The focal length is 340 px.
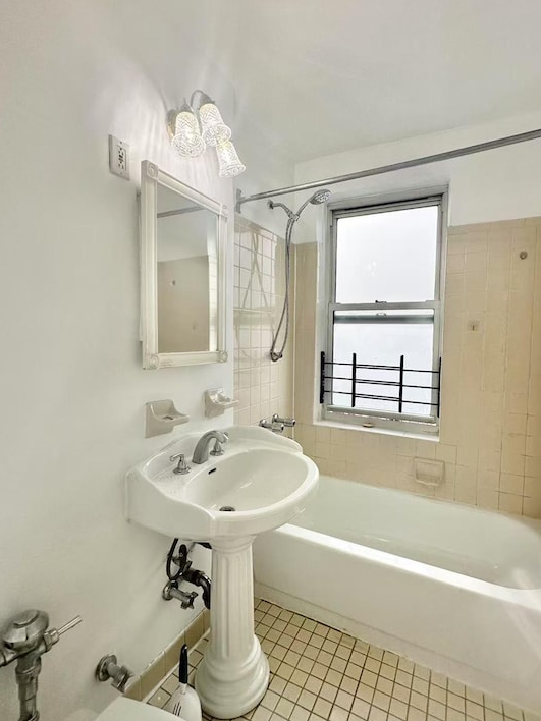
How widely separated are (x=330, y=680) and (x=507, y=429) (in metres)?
1.37

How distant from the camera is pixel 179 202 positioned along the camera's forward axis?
121cm

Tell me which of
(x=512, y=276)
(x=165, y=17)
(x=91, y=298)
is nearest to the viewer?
(x=91, y=298)

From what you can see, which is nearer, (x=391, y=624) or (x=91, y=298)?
(x=91, y=298)

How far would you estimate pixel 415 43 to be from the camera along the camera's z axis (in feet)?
3.96

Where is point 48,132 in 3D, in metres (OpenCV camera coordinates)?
(-0.54, -0.56, 0.84)

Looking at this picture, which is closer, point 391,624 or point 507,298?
point 391,624

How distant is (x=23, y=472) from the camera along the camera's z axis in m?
0.84

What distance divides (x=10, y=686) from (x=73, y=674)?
18cm

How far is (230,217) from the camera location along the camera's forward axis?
152 cm

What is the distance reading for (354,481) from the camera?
6.93 ft

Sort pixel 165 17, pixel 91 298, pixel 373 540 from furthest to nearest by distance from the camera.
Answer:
1. pixel 373 540
2. pixel 165 17
3. pixel 91 298

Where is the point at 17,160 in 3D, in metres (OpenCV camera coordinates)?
(-0.57, -0.46, 0.79)

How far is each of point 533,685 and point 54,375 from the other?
1.79m

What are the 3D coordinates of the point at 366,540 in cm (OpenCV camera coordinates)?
(58, 106, 200)

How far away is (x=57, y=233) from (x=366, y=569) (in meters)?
1.57

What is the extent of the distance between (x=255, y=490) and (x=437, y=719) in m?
0.95

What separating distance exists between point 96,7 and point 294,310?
1612mm

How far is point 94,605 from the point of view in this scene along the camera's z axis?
3.36 feet

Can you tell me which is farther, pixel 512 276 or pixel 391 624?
pixel 512 276

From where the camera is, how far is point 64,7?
852 millimetres

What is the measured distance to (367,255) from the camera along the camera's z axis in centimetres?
217

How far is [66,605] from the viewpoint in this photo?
0.95 meters
